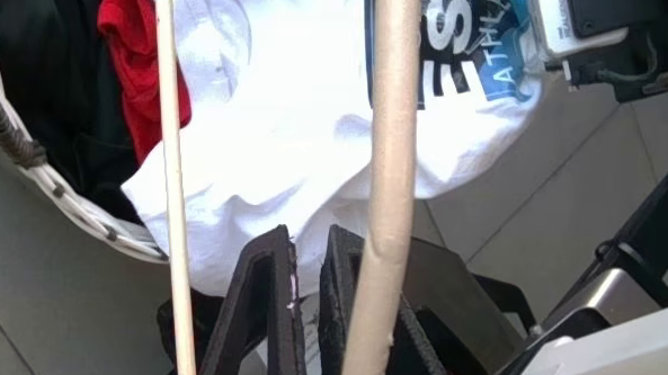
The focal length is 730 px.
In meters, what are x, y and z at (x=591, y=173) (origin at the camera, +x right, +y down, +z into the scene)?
(0.450, -0.019, 1.375)

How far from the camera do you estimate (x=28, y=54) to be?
1.445 ft

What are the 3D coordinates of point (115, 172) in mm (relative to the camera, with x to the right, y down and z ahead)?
(-147, -10, 485)

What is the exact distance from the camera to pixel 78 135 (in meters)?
0.475

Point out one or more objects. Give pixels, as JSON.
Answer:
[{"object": "wire", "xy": [386, 148]}]

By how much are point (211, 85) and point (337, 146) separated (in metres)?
0.086

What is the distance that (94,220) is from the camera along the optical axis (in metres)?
0.423

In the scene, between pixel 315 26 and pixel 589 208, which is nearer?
pixel 315 26

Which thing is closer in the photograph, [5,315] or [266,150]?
[266,150]

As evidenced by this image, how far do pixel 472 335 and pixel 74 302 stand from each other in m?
0.411

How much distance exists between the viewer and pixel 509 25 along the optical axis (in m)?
0.529

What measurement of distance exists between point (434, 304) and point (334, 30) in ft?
1.183

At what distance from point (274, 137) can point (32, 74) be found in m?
0.155

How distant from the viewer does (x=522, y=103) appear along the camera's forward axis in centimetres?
51.4

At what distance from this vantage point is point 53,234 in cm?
72.2

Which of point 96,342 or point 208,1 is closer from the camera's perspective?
point 208,1

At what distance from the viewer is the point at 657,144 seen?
5.045 feet

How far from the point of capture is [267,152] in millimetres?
450
